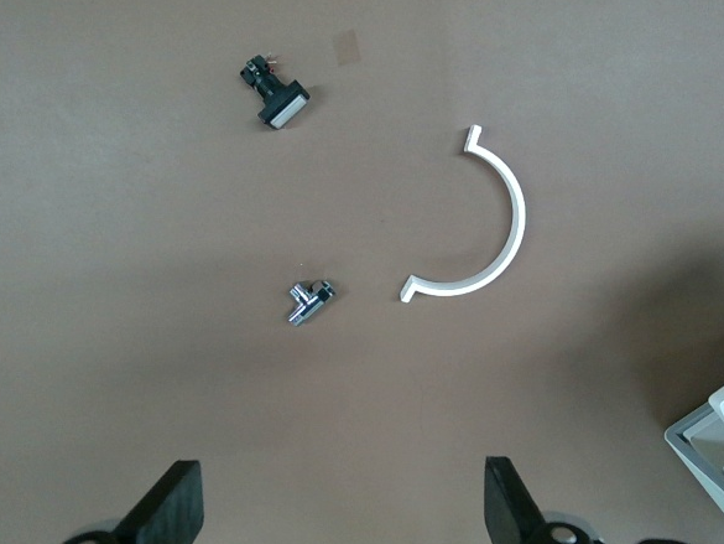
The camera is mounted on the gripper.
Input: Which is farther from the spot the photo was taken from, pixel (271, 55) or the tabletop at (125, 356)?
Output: Farther: the tabletop at (125, 356)
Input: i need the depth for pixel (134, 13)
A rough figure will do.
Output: That's 47 centimeters.
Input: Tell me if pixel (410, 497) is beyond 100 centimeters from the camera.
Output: No.
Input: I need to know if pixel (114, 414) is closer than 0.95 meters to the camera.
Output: Yes.
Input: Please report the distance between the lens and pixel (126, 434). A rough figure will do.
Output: The camera is 58 centimeters from pixel (126, 434).
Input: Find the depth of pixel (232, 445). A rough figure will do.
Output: About 58 centimeters.
